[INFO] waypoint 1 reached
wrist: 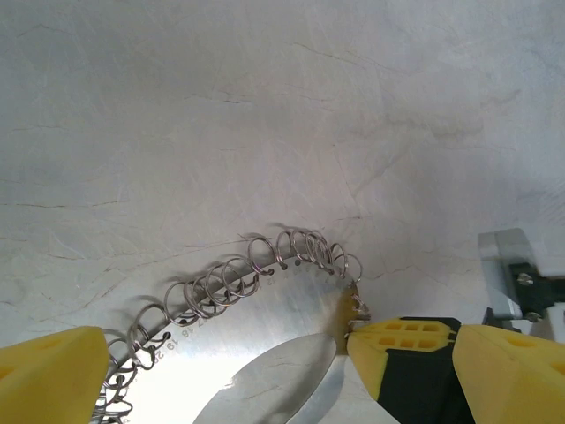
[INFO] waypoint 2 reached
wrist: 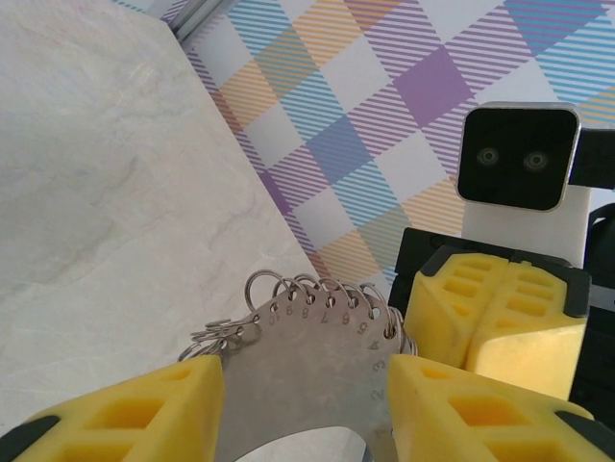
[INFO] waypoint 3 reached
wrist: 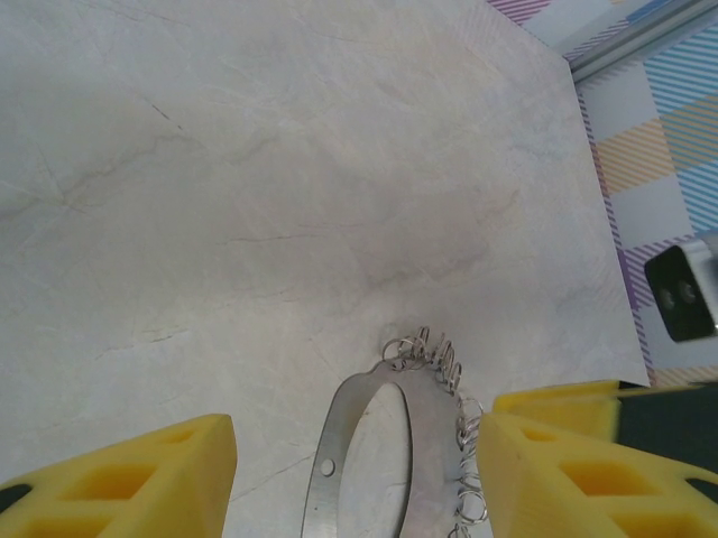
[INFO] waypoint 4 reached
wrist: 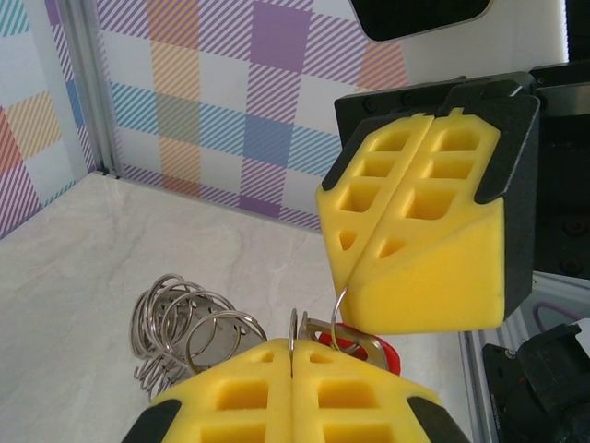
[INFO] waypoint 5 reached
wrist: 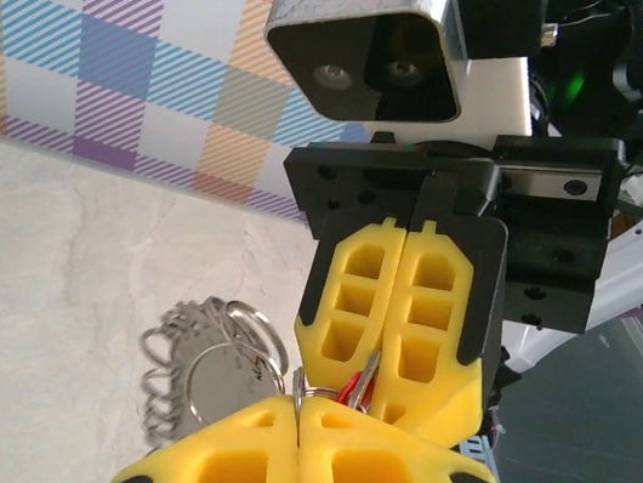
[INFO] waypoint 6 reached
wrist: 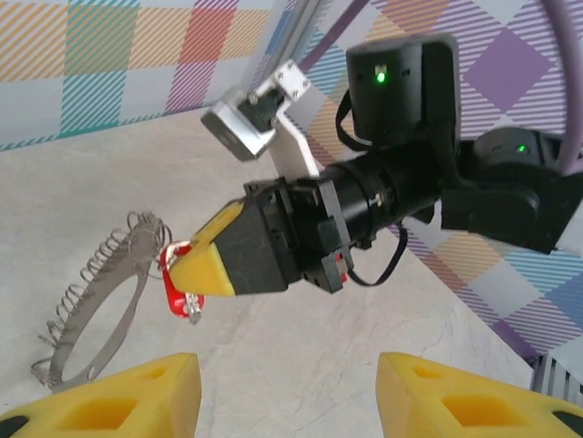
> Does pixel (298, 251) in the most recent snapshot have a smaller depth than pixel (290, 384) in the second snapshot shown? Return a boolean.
false
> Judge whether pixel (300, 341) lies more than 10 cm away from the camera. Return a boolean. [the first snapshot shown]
true
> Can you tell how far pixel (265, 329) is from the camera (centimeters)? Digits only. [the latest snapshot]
46.7
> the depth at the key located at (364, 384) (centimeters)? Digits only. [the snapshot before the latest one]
11.8
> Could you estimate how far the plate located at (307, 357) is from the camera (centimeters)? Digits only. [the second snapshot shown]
13.7
